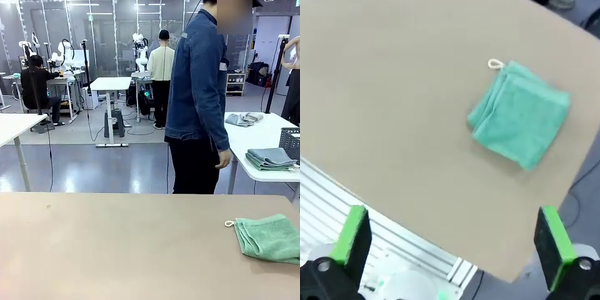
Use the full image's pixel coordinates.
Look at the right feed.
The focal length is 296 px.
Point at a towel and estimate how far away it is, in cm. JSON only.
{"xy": [519, 114], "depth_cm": 60.7}
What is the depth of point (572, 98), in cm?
63.3
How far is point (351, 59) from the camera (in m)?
0.659
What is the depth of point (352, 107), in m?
0.645
